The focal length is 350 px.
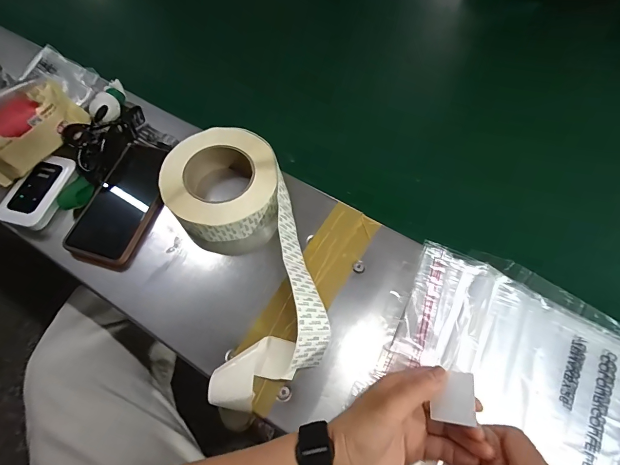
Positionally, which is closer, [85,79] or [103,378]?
[103,378]

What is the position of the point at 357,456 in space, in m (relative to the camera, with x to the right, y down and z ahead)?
(0.035, 0.167, 0.264)

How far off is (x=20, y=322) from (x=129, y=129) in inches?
38.52

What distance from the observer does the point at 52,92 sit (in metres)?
0.44

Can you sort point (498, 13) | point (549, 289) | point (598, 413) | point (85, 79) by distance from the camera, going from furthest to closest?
point (498, 13) → point (85, 79) → point (549, 289) → point (598, 413)

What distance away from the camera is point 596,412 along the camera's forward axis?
32.2 centimetres

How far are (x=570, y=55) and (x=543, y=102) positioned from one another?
85 mm

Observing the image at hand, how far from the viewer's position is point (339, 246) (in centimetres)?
40.9

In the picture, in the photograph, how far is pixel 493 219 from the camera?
1.766ft

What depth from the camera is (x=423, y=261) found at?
359 millimetres

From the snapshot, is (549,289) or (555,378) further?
(549,289)

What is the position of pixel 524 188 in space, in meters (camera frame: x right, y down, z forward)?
(0.350, -0.071, 0.577)

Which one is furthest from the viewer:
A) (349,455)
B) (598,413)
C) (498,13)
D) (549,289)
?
(498,13)

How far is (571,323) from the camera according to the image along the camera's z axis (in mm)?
358

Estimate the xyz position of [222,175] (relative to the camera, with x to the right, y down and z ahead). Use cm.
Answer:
(-11.4, -7.4, 46.1)

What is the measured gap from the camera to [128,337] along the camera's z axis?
1.688 feet

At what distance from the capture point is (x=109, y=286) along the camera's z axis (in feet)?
1.25

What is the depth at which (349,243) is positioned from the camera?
0.41 metres

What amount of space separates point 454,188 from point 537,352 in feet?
0.98

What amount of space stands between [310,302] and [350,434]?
0.12 m

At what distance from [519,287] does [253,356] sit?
0.28 m

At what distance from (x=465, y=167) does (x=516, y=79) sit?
0.24m

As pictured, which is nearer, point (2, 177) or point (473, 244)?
point (2, 177)
